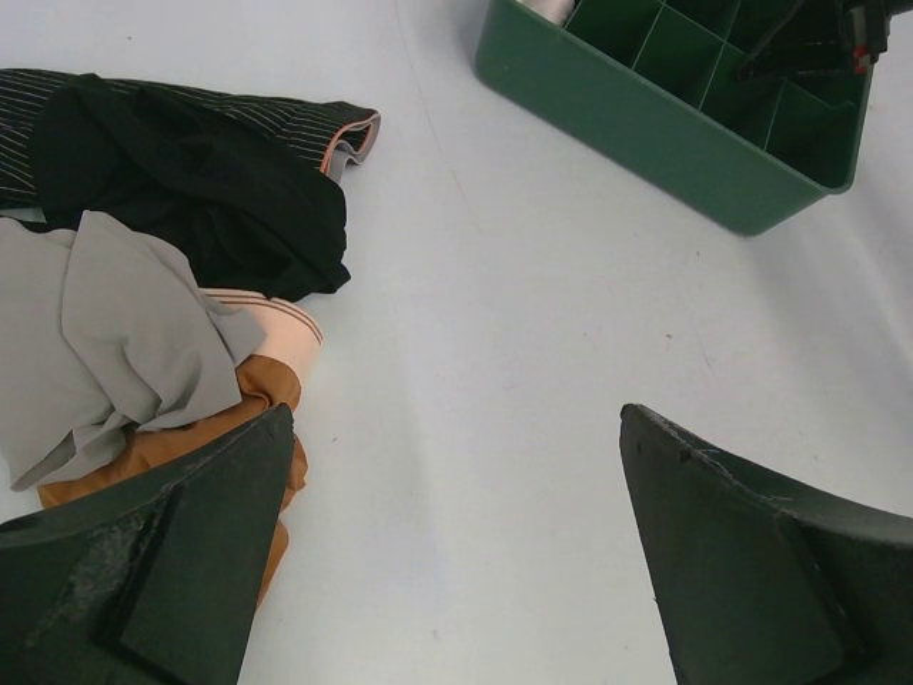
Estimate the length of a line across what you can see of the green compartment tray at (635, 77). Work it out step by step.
True span ≈ 24.9 cm
Edges: (542, 117), (863, 117)
Span in the image = 863 − 542 = 321 px
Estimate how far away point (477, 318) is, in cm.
38.7
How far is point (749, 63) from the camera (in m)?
0.449
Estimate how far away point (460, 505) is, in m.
0.343
